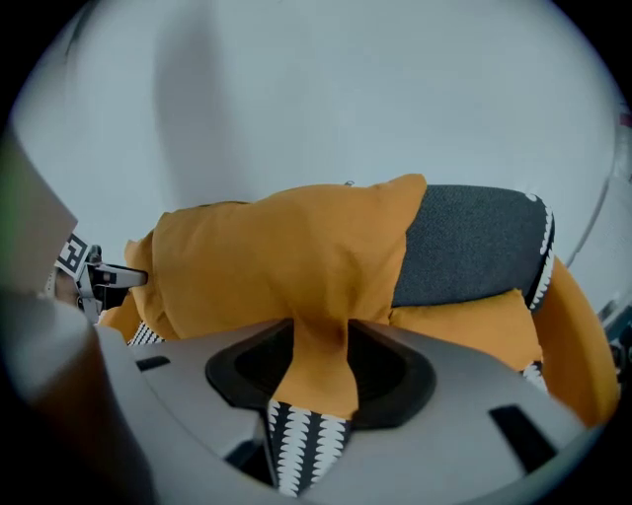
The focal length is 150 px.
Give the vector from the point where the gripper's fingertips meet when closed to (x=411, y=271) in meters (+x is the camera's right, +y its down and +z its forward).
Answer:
(0.165, -0.015, 0.127)

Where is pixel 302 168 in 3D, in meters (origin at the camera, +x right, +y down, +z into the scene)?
(-0.031, -0.146, 0.246)

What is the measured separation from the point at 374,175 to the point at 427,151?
10.2 centimetres

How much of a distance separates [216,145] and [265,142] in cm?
11.6

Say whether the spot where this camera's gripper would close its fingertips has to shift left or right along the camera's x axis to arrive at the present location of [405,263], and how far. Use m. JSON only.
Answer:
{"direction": "right", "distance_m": 0.151}

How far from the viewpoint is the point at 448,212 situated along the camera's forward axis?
19.4 centimetres

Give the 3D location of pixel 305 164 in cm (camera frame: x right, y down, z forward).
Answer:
(-2.5, -15.1, 24.1)

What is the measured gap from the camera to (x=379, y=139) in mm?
200

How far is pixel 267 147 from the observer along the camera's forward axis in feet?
0.752

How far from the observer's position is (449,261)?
212 mm

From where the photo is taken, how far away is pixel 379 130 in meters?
0.192

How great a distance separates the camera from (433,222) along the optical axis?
0.204 m

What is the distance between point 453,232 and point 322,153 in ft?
0.838

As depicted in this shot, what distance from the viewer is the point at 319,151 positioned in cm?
22.3

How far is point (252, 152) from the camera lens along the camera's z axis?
0.779 ft

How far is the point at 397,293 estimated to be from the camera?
0.255 meters

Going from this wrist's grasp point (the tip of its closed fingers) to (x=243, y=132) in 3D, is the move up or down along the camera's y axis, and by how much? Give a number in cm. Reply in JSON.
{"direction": "up", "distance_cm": 26.8}

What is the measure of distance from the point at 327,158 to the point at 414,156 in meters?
0.148

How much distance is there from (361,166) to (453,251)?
214mm

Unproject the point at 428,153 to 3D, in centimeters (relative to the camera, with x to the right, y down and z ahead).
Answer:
(18.3, -16.3, 19.3)

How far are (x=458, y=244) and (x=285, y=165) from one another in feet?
1.091

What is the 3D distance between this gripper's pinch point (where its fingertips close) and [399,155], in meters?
0.271
